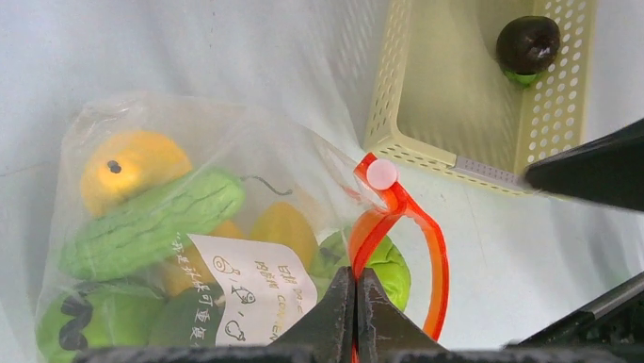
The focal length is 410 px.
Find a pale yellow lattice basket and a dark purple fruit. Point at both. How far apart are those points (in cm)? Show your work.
Pale yellow lattice basket: at (458, 123), depth ≈ 44.1 cm
Dark purple fruit: at (527, 44), depth ≈ 42.8 cm
Gap in the image plane ≈ 10.8 cm
Depth gap = 44.1 - 42.8 = 1.3 cm
Straight-line distance = √(gap in the image plane² + depth gap²) = √(10.8² + 1.3²) = 10.9 cm
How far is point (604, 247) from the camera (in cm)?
51.9
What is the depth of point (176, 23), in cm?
34.1
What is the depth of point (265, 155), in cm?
35.9
